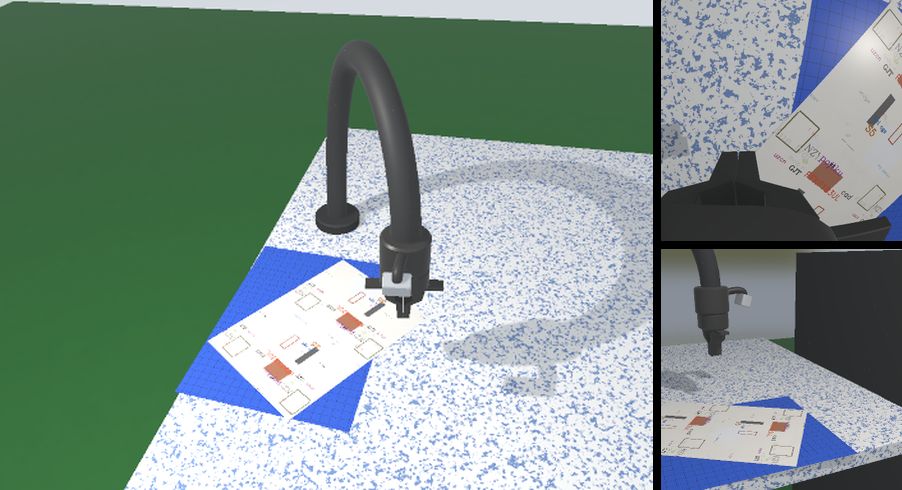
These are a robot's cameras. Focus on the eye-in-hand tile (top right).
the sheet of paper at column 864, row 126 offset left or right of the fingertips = Right: 5 in.
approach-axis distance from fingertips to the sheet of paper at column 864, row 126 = 4 in.
